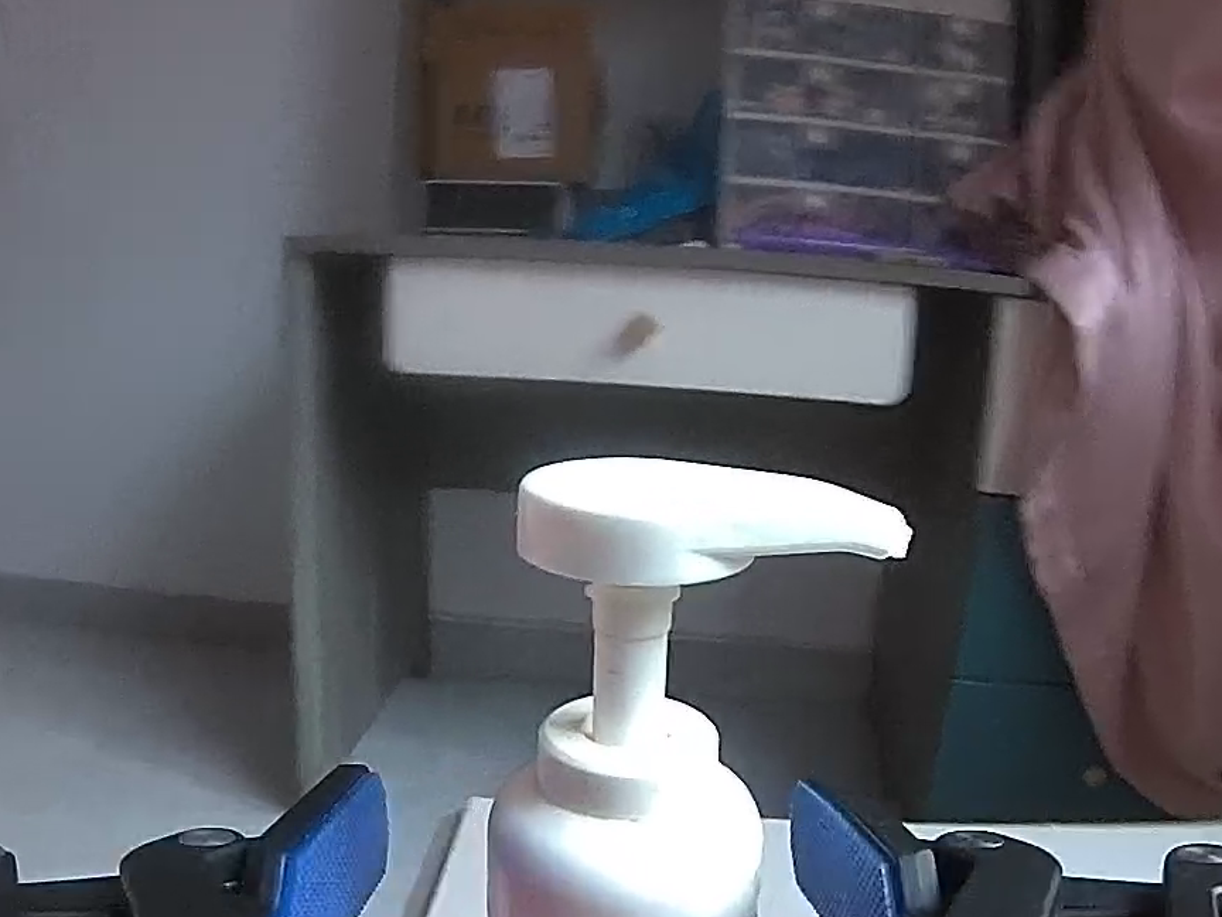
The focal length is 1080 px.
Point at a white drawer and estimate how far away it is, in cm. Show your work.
Position in the image: (697, 331)
Endpoints: (385, 310), (913, 346)
Size in the image = sqrt((913 - 385)**2 + (346 - 310)**2) = 529 px
Actual size ~ 63.8 cm
Depth = focal length * actual size / size in the image = 1080 * 63.8 / 529 = 130.3 cm
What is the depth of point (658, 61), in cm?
173.7
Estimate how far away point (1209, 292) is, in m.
1.110
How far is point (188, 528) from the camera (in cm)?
206.8
